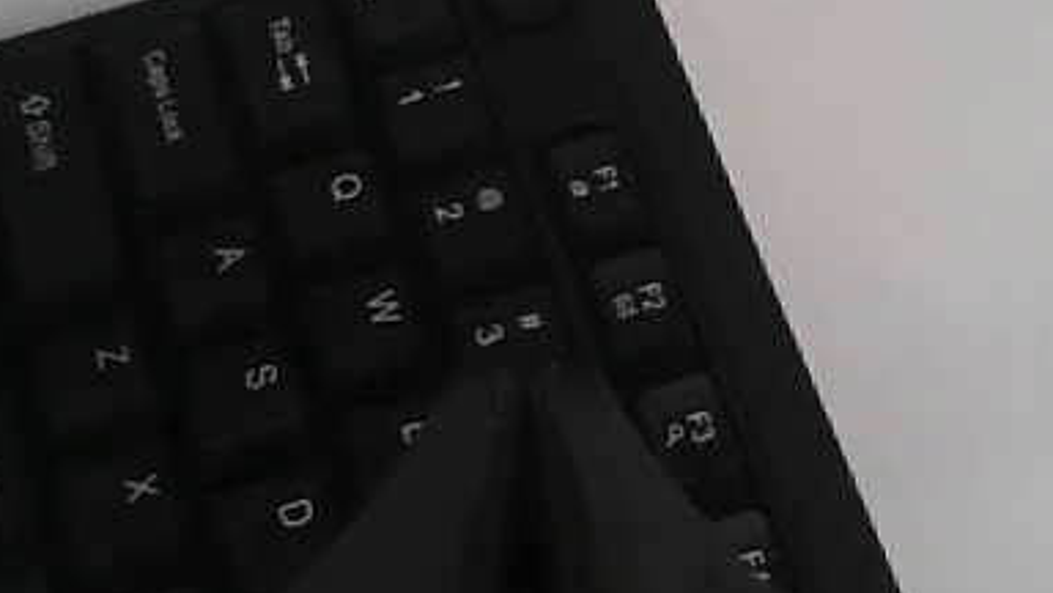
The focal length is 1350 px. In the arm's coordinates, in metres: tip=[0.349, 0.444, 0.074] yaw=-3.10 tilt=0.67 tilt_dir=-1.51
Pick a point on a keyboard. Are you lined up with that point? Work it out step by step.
Keyboard: at (176, 270)
Spot straight below the gripper: (507, 565)
Gap right in the image ≈ -0.049 m
Gap up in the image ≈ 0.039 m
Image right, in the arm's axes = (cos(yaw), sin(yaw)) = (cos(-3.10), sin(-3.10)) = (-0.999, -0.042)
Image up, in the arm's axes = (-sin(yaw), cos(yaw)) = (0.042, -0.999)
Move = gap right × image right + gap up × image up = -0.049 × (-0.999, -0.042) + 0.039 × (0.042, -0.999) = (0.051, -0.037) m
Target = tip + move = (0.349, 0.444) + (0.051, -0.037) = (0.400, 0.407) m
Distance to move = √(0.051² + (-0.037)²) = 0.063 m
Lined up (within 0.02 m)? 0.063 ≥ 0.02, so no
